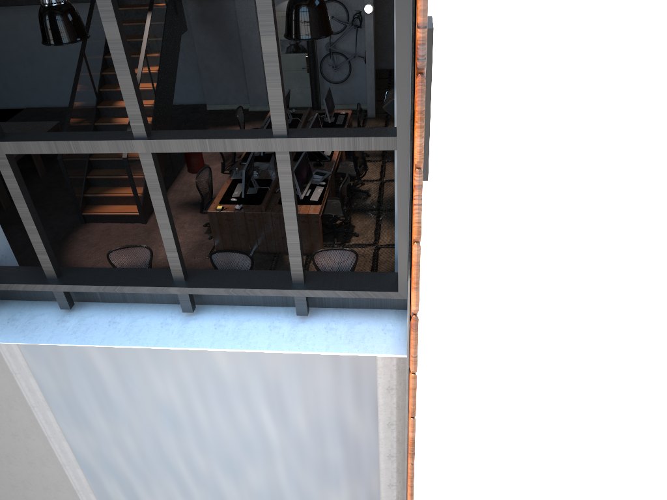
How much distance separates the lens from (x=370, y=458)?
13.8ft

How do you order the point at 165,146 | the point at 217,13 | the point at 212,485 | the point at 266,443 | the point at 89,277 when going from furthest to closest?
the point at 217,13 → the point at 212,485 → the point at 266,443 → the point at 89,277 → the point at 165,146

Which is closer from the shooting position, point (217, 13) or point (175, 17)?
point (175, 17)

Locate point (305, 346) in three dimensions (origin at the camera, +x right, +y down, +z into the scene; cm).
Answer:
(-14, 48, 287)

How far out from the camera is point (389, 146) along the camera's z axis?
7.84ft

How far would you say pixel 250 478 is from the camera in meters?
4.51

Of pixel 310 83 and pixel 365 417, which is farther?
pixel 310 83

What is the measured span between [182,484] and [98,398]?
3.53ft

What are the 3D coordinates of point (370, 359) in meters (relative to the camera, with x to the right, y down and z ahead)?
(0.24, 0.69, 3.63)

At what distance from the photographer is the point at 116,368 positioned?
394 centimetres

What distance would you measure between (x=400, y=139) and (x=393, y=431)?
2.39 meters

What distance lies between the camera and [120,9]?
11.1 meters

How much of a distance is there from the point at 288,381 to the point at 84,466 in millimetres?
2115

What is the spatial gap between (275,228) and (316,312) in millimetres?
5877

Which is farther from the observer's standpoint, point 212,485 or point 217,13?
point 217,13

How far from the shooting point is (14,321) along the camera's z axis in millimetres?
3172

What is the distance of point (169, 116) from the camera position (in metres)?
11.1

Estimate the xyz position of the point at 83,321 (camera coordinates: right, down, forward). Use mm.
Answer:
(-1354, 390, 3131)

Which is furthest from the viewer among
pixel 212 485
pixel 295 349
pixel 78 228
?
pixel 78 228

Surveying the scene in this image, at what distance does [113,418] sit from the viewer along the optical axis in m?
4.27

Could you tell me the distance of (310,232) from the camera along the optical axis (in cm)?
882

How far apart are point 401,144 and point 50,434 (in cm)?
375

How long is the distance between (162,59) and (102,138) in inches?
356
